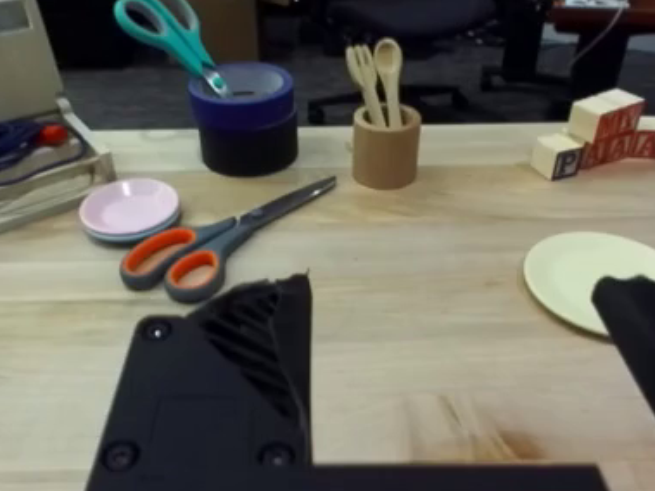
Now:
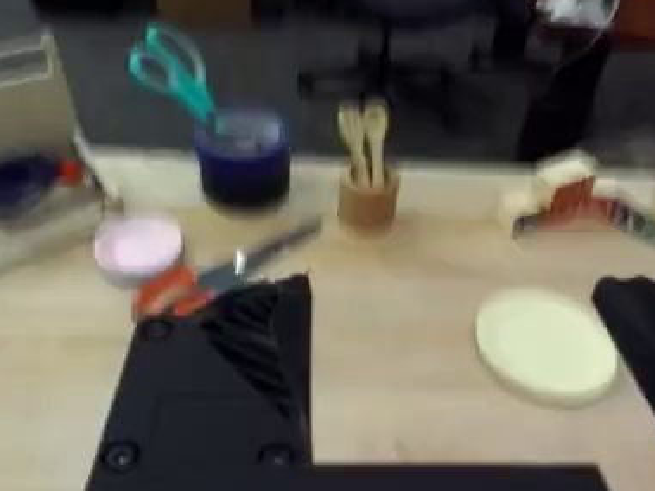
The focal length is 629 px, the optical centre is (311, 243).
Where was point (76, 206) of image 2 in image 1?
[63, 173]
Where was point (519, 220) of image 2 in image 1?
[560, 157]
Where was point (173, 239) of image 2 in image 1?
[169, 200]
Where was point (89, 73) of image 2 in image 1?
[99, 115]
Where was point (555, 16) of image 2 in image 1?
[569, 0]
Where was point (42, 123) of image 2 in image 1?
[22, 87]
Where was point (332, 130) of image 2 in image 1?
hidden
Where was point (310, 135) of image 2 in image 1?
hidden
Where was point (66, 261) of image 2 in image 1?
[51, 230]
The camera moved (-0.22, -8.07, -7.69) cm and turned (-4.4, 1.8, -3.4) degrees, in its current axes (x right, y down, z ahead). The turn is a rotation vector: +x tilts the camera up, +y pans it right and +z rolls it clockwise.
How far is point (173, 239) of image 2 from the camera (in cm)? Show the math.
Same point in image 1: (169, 200)
Lens distortion: small
Without the rotation = (169, 200) rotated by (4.4, -1.8, 3.4) degrees = (151, 142)
Shift in y = 142 - 239 = -97 px
Pixels from centre = 142 - 243 = -101 px
Depth = (focal length × move down - pixels from centre × move ahead) / shift = (629 × (-8.07) - (-101) × (-7.69)) / (-97) = (-5076.03 - 776.69) / (-97) = -5852.72 / (-97) = 60.3 cm
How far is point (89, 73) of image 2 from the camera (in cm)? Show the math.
Same point in image 1: (99, 115)
Lens distortion: small
Without the rotation = (99, 115) rotated by (4.4, -1.8, 3.4) degrees = (82, 49)
Shift in y = 49 - 73 = -24 px
Pixels from centre = 49 - 243 = -194 px
Depth = (focal length × move down - pixels from centre × move ahead) / shift = (629 × (-8.07) - (-194) × (-7.69)) / (-24) = (-5076.03 - 1491.86) / (-24) = -6567.89 / (-24) = 273.7 cm
